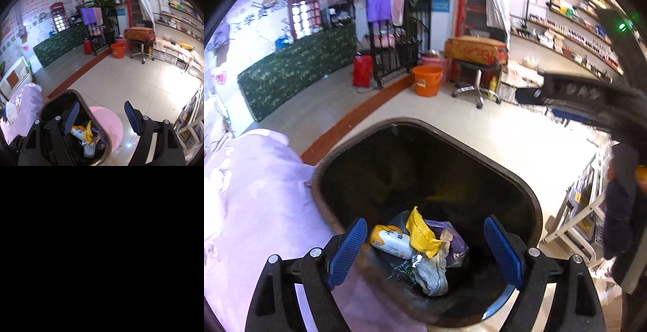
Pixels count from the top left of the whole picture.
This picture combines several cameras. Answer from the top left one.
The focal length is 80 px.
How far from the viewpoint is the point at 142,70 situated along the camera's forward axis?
114.2 cm

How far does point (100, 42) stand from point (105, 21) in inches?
19.85

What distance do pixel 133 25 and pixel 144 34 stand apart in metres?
0.622

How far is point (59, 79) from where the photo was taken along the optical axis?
1199mm

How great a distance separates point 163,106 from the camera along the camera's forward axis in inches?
26.28

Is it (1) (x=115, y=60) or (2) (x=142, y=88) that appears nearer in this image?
(2) (x=142, y=88)

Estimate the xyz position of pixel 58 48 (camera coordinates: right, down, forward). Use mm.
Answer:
(-1292, -1023, 1919)

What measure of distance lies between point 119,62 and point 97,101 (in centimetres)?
84.1

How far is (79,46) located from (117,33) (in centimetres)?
126.7

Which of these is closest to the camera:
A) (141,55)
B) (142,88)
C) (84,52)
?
(142,88)

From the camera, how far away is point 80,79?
4.230ft

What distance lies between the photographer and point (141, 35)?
93.0 centimetres

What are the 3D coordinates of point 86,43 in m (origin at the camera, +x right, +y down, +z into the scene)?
(-0.324, -0.809, 1.465)

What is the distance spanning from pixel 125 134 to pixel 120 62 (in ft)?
3.912

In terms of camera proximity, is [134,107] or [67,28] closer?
[134,107]

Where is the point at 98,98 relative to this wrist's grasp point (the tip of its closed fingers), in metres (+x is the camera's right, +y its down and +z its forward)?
(-0.046, 0.153, 0.831)

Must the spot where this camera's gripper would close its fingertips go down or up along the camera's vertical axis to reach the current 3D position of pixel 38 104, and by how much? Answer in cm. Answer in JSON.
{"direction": "down", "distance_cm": 6.0}

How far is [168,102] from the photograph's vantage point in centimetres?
67.5

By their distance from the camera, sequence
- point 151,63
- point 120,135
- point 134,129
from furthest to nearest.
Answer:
point 151,63 → point 120,135 → point 134,129

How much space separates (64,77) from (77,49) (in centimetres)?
121.7

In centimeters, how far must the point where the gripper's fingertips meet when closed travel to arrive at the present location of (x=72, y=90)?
19.9

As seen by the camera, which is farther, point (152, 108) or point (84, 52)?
point (84, 52)

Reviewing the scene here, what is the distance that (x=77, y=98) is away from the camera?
0.266m

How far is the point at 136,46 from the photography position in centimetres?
153.9

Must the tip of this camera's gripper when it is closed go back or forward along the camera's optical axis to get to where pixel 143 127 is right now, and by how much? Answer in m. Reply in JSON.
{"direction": "back", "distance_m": 0.067}

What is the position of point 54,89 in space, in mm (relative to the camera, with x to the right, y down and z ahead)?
(-750, 98, 1051)

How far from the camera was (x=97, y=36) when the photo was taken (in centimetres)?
136.2
